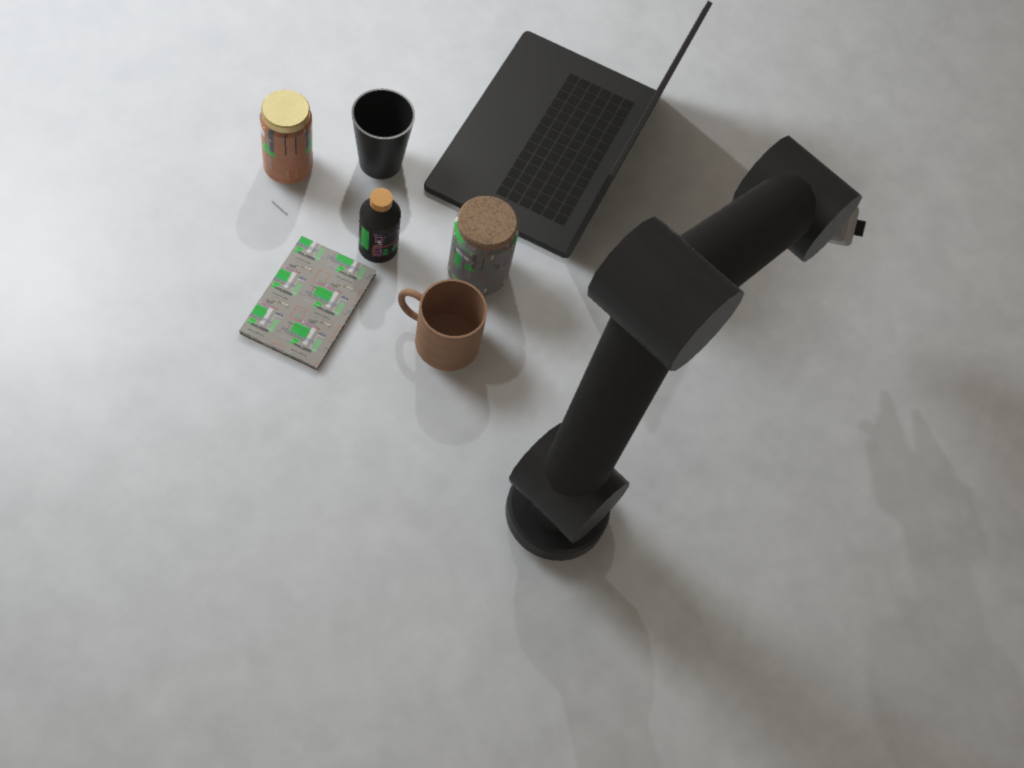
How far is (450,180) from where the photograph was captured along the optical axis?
1.903 meters

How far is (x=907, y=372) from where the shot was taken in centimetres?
186.8

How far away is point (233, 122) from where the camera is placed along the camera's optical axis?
1.915 meters

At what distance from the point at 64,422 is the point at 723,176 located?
1021 mm

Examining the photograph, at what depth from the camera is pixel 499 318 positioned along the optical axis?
1.822m

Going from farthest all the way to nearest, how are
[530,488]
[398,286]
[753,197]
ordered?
[398,286], [530,488], [753,197]

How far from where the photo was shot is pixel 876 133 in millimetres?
2063

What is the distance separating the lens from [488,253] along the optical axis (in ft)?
5.688

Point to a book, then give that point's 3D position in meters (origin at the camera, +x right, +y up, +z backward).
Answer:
(308, 303), at (-0.279, 0.111, -1.782)

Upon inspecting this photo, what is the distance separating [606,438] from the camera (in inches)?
56.05

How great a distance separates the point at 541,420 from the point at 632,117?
21.22 inches

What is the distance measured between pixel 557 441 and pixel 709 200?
2.038 feet

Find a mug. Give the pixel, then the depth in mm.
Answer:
(450, 318), 1807 mm

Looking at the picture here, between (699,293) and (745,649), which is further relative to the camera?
(745,649)

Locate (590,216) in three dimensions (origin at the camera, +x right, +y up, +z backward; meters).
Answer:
(0.107, 0.228, -1.769)

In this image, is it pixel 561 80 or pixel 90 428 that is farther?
pixel 561 80

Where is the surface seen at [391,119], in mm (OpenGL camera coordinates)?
(-174, 383, -1879)

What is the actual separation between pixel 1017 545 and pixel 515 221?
0.812 m

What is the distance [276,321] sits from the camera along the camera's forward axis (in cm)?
176.3
